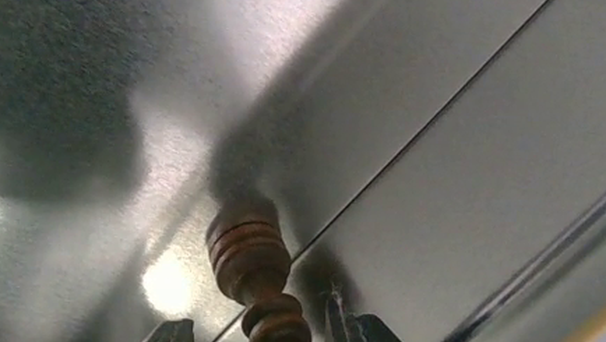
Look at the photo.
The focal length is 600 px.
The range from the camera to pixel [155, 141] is 4.1 in.
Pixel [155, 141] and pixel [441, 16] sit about 2.2 in from each other.
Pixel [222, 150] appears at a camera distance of 4.3 in.
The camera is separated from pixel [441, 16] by 4.2 in.
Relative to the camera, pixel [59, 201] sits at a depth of 4.1 in.
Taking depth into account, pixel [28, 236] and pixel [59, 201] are 0.4 in apart.
